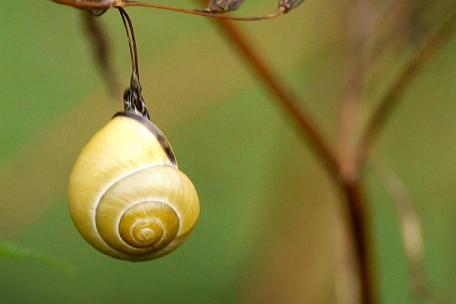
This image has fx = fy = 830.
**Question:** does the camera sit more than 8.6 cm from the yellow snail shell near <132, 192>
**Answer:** Yes.

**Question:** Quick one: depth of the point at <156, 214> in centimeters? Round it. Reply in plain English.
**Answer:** From the lens, the point at <156, 214> is about 12 cm away.

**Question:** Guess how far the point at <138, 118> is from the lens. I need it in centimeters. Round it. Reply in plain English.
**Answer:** Measured from the camera, the point at <138, 118> is 13 cm away.

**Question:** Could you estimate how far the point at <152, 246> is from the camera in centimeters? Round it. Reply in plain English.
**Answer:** The range from the camera to the point at <152, 246> is 12 cm.

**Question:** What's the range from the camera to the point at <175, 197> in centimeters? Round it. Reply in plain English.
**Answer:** The point at <175, 197> has a depth from the camera of 12 cm.

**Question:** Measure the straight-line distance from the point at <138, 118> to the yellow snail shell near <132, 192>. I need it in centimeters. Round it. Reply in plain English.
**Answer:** The yellow snail shell near <132, 192> lies at a distance from the point at <138, 118> of about 1 cm.

